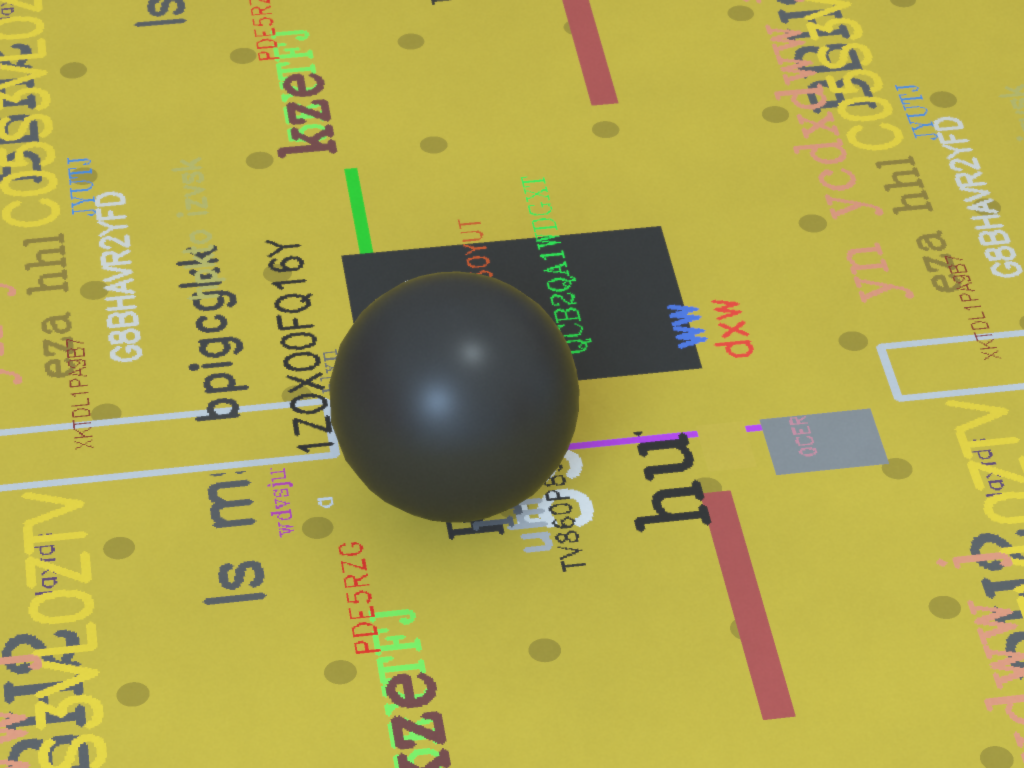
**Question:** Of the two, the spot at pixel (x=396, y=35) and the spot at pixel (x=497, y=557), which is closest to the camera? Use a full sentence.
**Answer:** Looking at the spot at pixel (x=396, y=35) and the spot at pixel (x=497, y=557), the camera sits closer to the spot at pixel (x=497, y=557).

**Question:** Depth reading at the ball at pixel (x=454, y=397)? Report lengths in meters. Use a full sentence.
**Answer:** The ball at pixel (x=454, y=397) is at a depth of 0.557 meters.

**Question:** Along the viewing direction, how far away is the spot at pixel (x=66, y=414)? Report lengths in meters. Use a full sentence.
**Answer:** The z-distance from the camera to the spot at pixel (x=66, y=414) is 0.605 meters.

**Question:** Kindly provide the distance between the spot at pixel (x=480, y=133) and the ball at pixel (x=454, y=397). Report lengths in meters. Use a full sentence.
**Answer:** The real-world distance between the spot at pixel (x=480, y=133) and the ball at pixel (x=454, y=397) is approximately 0.122 meters.

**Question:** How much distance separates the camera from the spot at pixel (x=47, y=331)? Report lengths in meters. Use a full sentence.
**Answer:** Measured from the camera, the spot at pixel (x=47, y=331) is 0.622 meters away.

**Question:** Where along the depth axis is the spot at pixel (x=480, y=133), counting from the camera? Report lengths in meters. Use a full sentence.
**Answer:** Relative to the camera, the spot at pixel (x=480, y=133) sits at a depth of 0.667 meters.

